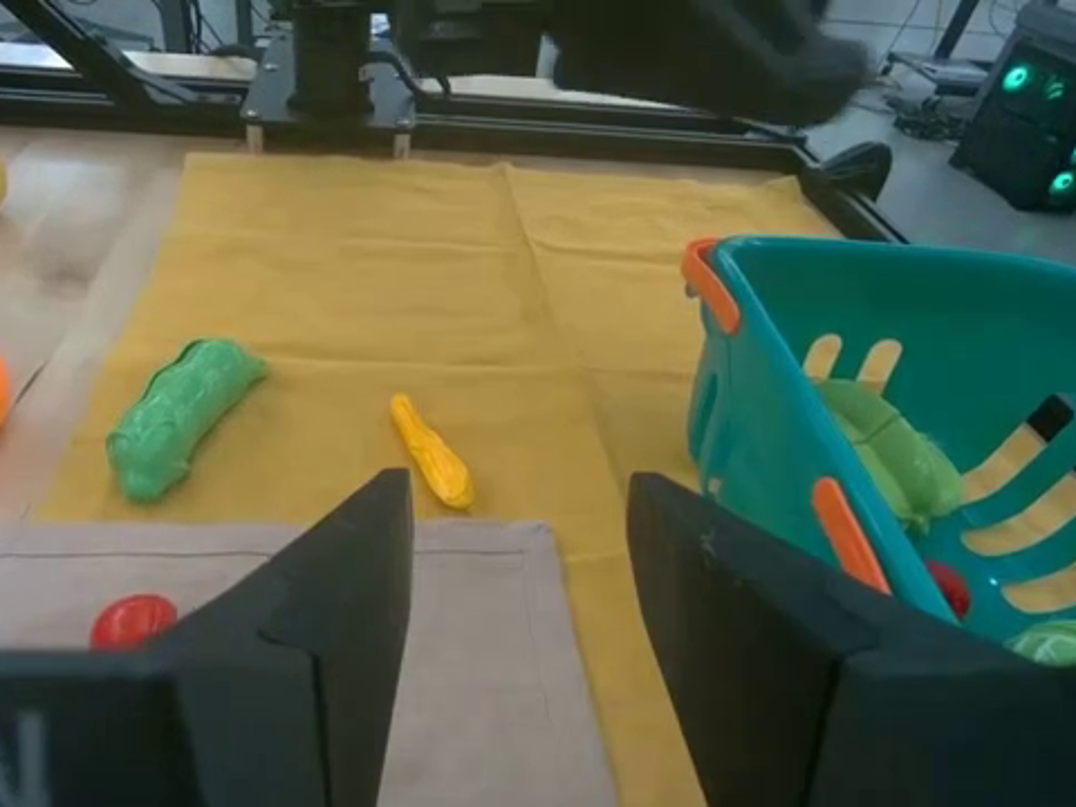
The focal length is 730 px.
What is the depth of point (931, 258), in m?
0.288
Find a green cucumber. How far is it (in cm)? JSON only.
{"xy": [205, 382], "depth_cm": 29.7}
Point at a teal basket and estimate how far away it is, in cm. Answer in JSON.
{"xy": [1016, 328], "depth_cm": 28.9}
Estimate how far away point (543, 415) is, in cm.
32.9
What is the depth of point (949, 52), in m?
3.469
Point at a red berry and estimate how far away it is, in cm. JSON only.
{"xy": [140, 615], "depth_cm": 22.1}
